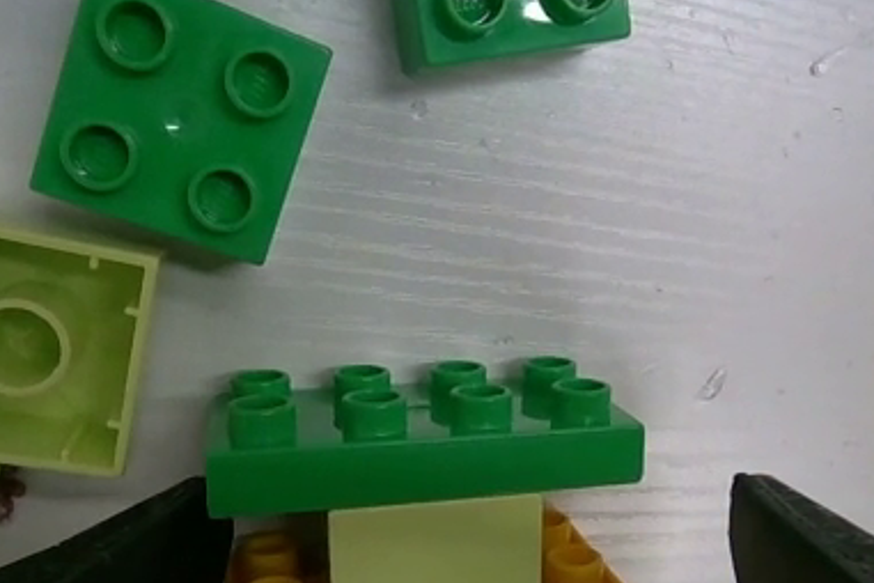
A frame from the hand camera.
Prompt: Using the dark green brick located at (182, 113) as the origin, is the pale lime block located at (437, 561) up or down along the image's vertical axis?
Response: Down.

Prompt: in this photo, which way does the dark green brick located at (182, 113) have to slide to end up at the pale lime block located at (437, 561): right or left?
Response: Right.

Prompt: With a forward move of 4 cm, do the fingertips end up beyond where they'd be level with the dark green brick located at (182, 113)?
Response: Yes.

